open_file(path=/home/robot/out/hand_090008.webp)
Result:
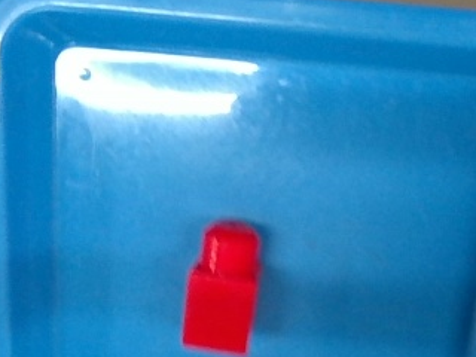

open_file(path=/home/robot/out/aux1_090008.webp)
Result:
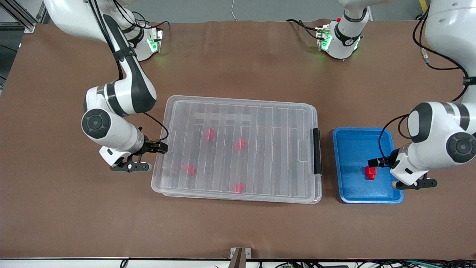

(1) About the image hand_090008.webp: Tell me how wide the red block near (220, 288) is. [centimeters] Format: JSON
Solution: {"answer_cm": 3.1}
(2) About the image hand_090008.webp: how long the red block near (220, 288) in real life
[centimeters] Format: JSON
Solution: {"answer_cm": 6.2}
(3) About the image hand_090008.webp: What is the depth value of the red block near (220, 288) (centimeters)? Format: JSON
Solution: {"answer_cm": 25.8}
